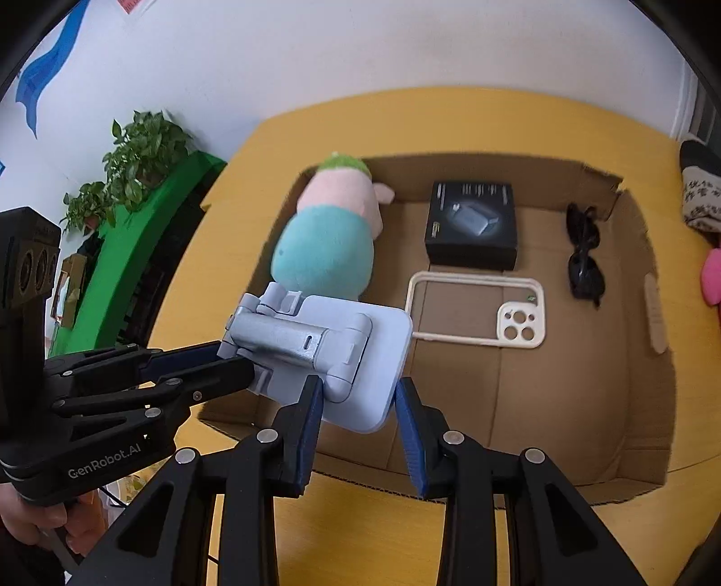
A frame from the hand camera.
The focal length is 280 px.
farther item, the spot at (130, 363) vs the spot at (290, 90)	spot at (290, 90)
the spot at (384, 238) depth from viewpoint (millimeters)	340
depth reading for the spot at (246, 382) (millimeters)	139
